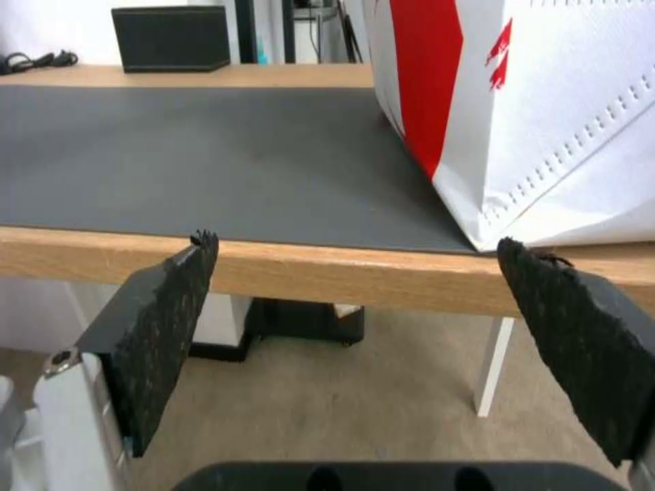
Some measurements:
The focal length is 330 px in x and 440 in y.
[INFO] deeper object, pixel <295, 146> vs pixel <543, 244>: Pixel <295, 146>
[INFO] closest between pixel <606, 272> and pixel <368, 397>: Pixel <606, 272>
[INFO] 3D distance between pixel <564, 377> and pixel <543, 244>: 0.135 metres
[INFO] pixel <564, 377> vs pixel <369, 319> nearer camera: Pixel <564, 377>
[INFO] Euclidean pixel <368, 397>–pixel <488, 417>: 0.380 metres
